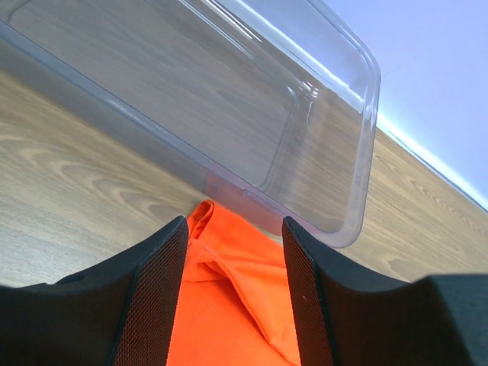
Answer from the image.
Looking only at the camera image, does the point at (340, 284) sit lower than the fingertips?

yes

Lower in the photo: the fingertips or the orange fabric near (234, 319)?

the orange fabric near (234, 319)

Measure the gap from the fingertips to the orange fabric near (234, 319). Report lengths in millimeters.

166 mm

